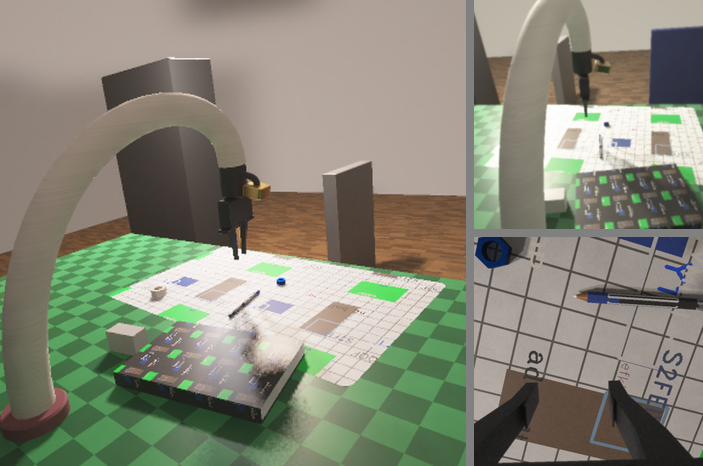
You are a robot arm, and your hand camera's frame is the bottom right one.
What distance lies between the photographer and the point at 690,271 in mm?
206

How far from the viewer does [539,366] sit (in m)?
0.22

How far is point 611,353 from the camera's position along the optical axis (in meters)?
0.22

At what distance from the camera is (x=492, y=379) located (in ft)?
0.74

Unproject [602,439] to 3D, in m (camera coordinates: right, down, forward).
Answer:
(0.012, 0.070, 0.240)

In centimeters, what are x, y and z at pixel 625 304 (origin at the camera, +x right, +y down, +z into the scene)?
(2.6, -3.3, 20.6)

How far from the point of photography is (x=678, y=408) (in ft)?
0.77

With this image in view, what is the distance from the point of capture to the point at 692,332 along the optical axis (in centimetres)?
21.7

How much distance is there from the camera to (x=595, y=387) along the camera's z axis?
229 mm

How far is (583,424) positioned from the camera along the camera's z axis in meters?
0.24

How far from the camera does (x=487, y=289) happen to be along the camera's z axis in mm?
209

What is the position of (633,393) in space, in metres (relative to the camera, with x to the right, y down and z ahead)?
(0.034, 0.032, 0.230)
